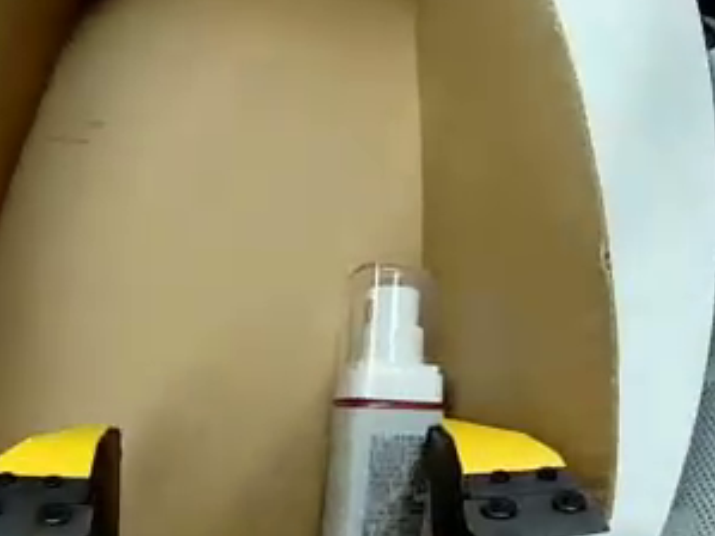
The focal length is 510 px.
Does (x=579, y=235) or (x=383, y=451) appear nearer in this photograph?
(x=579, y=235)

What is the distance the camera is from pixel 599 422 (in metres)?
0.09

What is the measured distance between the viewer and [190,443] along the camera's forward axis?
0.454ft

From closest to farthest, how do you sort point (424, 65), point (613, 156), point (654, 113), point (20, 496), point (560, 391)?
1. point (20, 496)
2. point (560, 391)
3. point (424, 65)
4. point (613, 156)
5. point (654, 113)

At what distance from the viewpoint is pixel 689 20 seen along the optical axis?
0.32 m

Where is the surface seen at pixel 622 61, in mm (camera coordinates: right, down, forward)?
(168, -118, 260)

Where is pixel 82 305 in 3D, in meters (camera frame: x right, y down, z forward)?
(-0.084, 0.013, 0.139)

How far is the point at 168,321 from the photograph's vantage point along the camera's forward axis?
0.478ft

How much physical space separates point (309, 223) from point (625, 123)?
0.626 feet

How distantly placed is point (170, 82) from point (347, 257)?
0.298ft

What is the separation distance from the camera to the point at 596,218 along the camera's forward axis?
0.310 feet

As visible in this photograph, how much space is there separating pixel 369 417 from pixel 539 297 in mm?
54

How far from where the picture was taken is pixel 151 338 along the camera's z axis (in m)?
0.14

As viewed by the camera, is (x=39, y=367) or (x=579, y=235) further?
(x=39, y=367)

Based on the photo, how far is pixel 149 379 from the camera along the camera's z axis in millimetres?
140

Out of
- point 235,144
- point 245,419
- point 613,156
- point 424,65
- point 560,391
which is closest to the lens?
point 560,391

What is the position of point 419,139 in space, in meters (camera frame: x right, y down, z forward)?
(0.025, -0.049, 0.191)

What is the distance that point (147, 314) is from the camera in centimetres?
14.4

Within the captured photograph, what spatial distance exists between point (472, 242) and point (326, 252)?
0.161 feet

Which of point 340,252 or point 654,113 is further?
point 654,113

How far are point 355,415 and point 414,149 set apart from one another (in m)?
0.10

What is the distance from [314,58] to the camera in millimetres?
187

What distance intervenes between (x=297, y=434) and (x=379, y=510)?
38 mm
